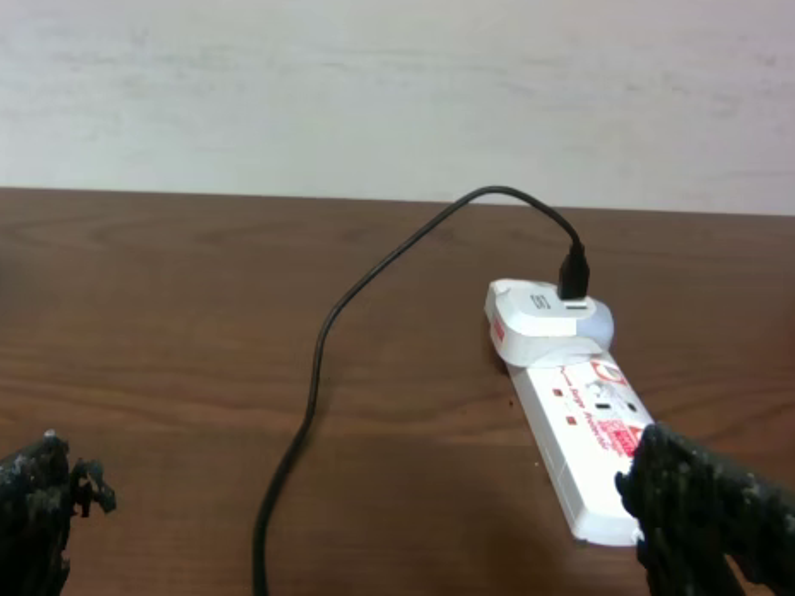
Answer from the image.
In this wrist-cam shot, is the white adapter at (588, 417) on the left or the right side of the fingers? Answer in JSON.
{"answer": "right"}
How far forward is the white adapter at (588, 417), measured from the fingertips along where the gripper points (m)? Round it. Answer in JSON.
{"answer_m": 0.18}
